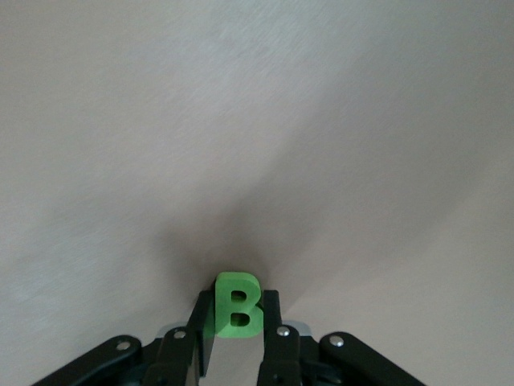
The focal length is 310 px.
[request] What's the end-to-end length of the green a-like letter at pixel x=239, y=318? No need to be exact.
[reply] Estimated 0.03 m.
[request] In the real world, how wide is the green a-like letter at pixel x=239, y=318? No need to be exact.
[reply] It measures about 0.02 m.
